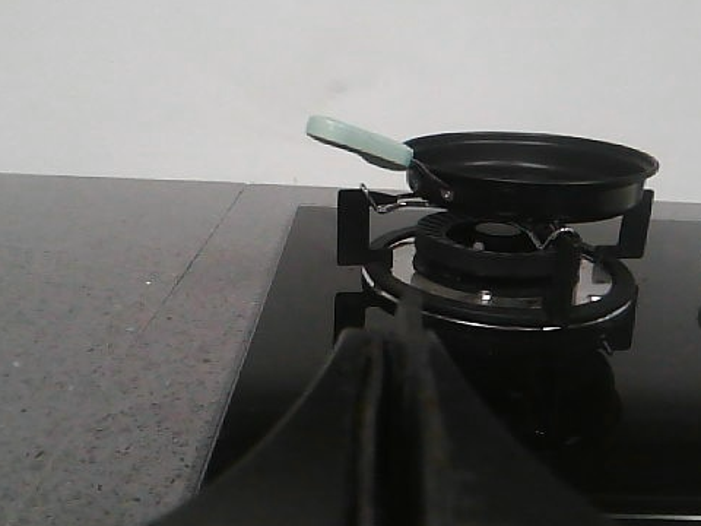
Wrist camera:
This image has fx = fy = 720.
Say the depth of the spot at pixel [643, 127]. 0.70 meters
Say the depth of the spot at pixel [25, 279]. 0.47 meters
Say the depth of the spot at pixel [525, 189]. 0.38 meters
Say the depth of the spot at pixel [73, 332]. 0.40 meters
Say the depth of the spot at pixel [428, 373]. 0.10 meters
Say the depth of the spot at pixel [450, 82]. 0.69 meters
